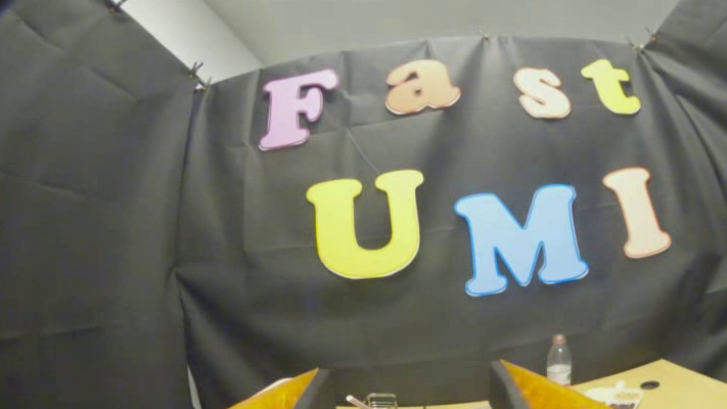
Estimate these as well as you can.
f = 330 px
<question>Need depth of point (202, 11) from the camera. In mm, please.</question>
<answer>1889 millimeters</answer>
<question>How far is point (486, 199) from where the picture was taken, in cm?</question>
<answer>89.8 centimeters</answer>
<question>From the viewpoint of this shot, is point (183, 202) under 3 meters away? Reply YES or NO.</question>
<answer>YES</answer>
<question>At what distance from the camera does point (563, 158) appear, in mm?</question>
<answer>890 millimeters</answer>
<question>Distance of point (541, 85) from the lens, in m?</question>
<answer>1.002 meters</answer>
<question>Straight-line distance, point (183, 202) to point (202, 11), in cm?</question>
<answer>196.4 centimeters</answer>
